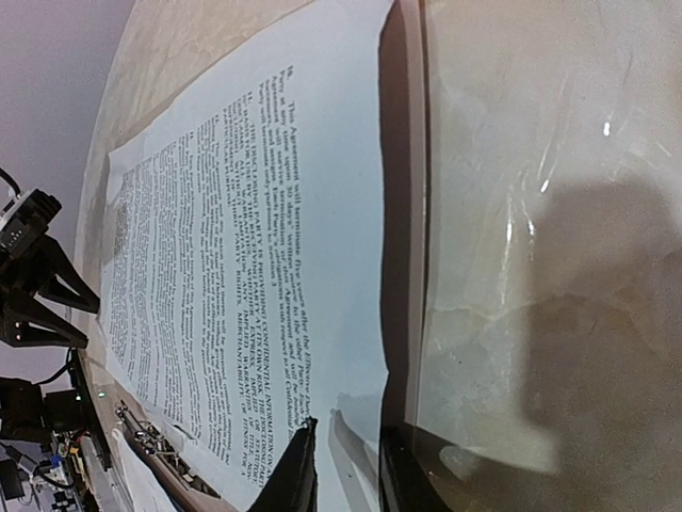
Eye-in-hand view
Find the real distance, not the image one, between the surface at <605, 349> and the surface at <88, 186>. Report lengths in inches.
19.6 in
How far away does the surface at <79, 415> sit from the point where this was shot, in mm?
391 mm
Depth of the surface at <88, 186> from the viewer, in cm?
37.4 cm
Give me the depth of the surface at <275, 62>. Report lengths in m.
0.130 m
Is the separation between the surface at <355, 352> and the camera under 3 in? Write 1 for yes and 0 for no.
0
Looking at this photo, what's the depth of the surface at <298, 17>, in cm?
12.3 cm
